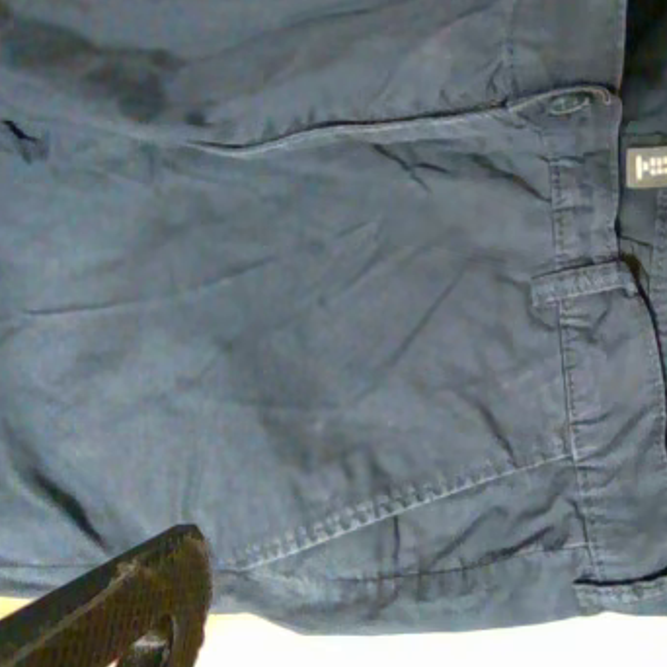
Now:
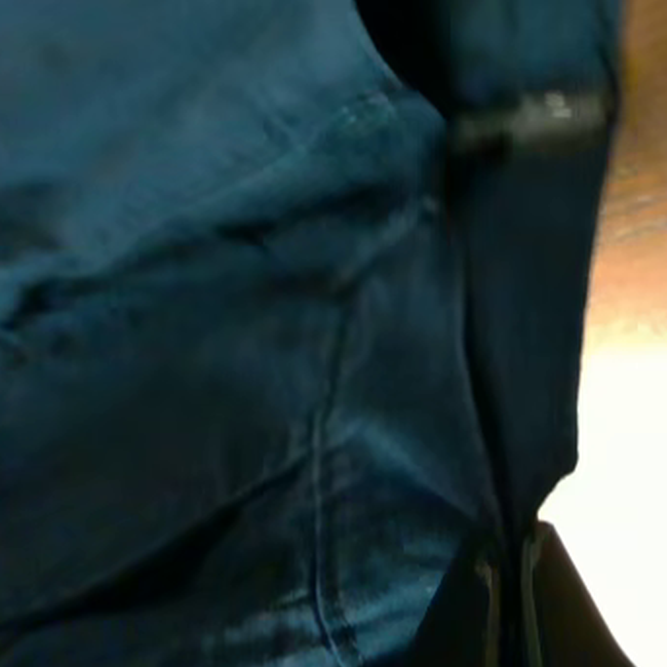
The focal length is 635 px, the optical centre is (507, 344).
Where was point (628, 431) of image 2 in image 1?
out of view
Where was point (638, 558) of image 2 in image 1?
out of view
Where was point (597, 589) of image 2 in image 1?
out of view
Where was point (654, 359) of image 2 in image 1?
out of view
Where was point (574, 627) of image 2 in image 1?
on the gripper
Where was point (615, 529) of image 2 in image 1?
out of view
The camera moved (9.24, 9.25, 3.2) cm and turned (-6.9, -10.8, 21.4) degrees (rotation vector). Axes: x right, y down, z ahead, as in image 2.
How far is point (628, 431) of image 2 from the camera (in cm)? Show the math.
In image 1: out of view, so can't triangulate
Estimated depth ≈ 24.2 cm
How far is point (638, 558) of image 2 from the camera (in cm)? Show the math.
In image 1: out of view, so can't triangulate
Estimated depth ≈ 25.2 cm
